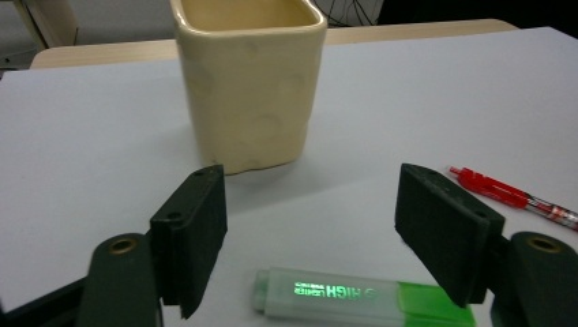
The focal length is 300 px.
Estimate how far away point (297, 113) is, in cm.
19.9
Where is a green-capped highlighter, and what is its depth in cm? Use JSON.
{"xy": [301, 294], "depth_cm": 15.8}
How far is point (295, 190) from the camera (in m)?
0.224
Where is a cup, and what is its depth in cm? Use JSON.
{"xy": [250, 41], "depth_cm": 15.2}
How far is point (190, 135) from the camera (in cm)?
25.4
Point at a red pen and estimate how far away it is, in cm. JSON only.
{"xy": [476, 183], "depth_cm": 23.6}
